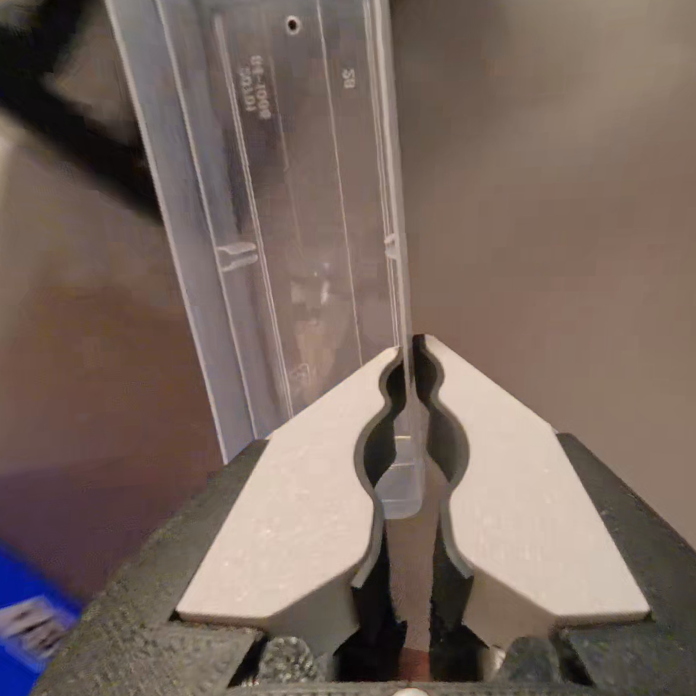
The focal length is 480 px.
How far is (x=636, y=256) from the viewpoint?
0.737 feet

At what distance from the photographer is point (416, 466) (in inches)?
6.39

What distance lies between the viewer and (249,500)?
82 millimetres

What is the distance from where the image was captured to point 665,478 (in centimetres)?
20.2

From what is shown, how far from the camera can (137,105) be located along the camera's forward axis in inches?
5.50

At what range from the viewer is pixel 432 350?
12.6cm

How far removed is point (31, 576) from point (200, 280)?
0.225 m

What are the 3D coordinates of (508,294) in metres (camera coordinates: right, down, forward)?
(0.084, -0.025, 0.238)

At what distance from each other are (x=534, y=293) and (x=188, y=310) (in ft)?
0.537

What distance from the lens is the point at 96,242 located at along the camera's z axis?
0.307 metres

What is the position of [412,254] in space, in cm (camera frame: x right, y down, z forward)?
(3.7, -4.7, 25.6)

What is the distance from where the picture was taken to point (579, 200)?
23.7 centimetres

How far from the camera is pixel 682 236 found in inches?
8.67

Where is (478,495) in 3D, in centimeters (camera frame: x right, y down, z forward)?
(2.3, 2.6, 7.8)
